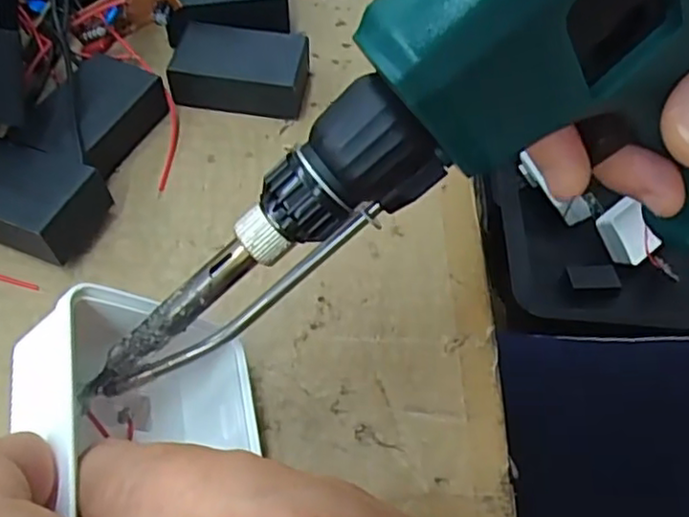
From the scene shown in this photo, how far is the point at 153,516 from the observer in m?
0.103

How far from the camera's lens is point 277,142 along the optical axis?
0.249 metres

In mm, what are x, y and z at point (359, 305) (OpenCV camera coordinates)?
(5, 15, 210)

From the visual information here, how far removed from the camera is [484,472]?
18.3 cm

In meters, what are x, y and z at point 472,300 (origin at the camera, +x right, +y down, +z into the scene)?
(0.041, 0.013, 0.214)

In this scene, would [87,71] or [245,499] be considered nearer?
[245,499]

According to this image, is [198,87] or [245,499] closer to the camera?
[245,499]

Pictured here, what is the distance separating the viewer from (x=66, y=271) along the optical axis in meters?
0.212

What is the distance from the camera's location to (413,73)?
12.3 cm

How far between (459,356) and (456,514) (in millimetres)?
46

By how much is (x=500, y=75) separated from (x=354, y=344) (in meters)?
0.101

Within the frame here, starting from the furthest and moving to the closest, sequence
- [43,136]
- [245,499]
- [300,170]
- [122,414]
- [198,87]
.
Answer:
[198,87], [43,136], [122,414], [300,170], [245,499]

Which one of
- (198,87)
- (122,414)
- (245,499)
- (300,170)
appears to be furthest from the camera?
(198,87)

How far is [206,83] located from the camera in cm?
24.5

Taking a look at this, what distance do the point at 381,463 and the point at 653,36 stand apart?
0.126m

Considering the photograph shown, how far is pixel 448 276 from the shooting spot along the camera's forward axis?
217 millimetres

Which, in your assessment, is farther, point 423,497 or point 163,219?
point 163,219

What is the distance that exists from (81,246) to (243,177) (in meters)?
0.059

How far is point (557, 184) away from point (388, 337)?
0.067 metres

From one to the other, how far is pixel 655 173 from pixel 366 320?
0.092 m

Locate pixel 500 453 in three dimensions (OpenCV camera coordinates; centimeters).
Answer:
(4.4, 5.5, 18.7)

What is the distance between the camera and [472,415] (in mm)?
192

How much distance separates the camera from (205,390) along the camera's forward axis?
7.29 inches
